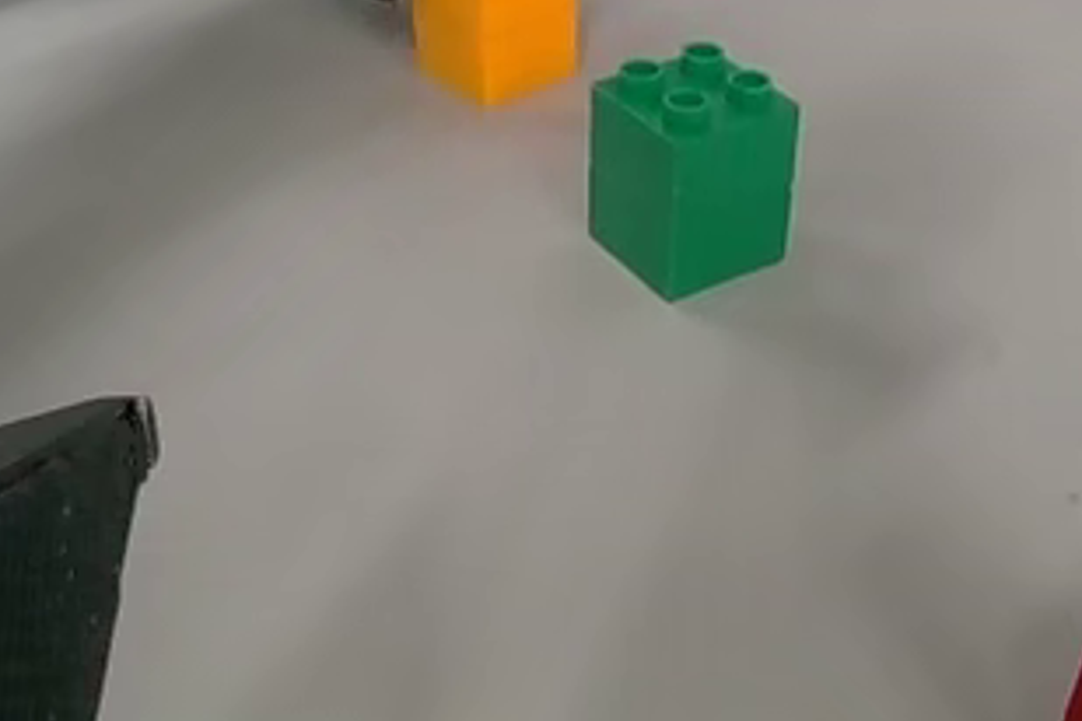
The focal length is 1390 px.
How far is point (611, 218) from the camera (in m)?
0.297
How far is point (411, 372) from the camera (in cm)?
26.8
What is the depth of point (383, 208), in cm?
31.6
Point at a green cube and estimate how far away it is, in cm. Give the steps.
Position in the image: (695, 138)
Edge pixels: (689, 292), (697, 48)
Apparent span = √((697 − 689)² + (292 − 48)²) = 244 px
Real span ≈ 5.0 cm
Distance = focal length × real span ÷ apparent span = 1390 × 5.0 ÷ 244 = 28.5 cm
